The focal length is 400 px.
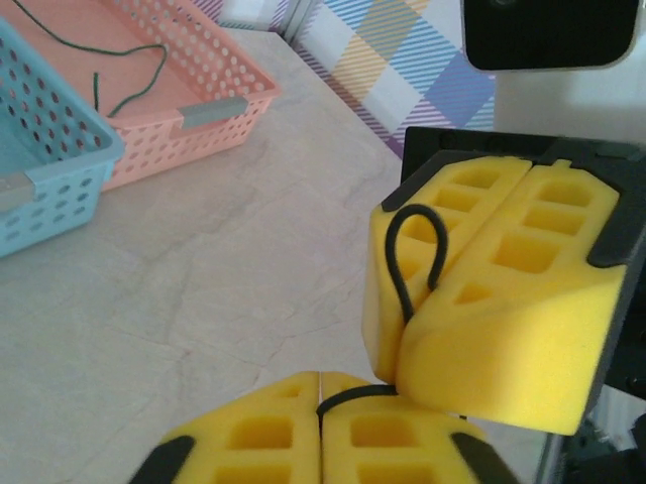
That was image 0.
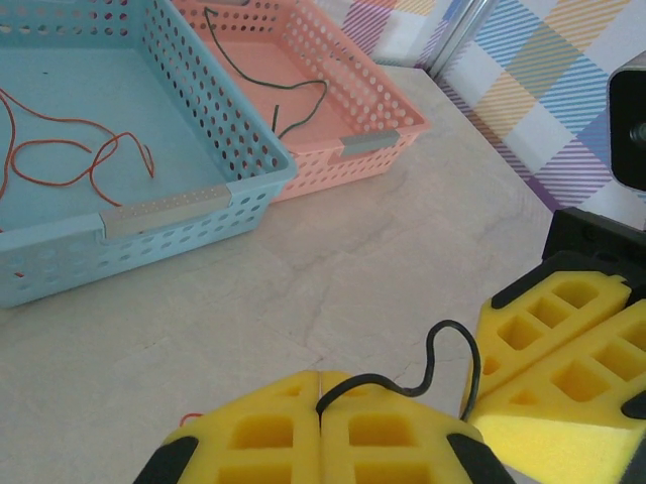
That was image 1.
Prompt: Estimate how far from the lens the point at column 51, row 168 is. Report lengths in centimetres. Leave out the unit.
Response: 31.1

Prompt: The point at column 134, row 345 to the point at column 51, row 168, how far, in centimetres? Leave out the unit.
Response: 16.3

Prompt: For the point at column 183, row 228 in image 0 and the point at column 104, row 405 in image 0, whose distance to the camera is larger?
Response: point at column 183, row 228 in image 0

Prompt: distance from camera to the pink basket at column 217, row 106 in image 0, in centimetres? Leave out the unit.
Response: 33.7

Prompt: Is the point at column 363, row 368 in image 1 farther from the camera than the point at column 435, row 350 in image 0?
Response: Yep

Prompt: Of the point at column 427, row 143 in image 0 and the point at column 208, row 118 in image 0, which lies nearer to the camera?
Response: point at column 427, row 143 in image 0

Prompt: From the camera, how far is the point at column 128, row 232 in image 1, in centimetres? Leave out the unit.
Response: 22.6

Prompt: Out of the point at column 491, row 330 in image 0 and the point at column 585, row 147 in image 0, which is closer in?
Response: point at column 491, row 330 in image 0

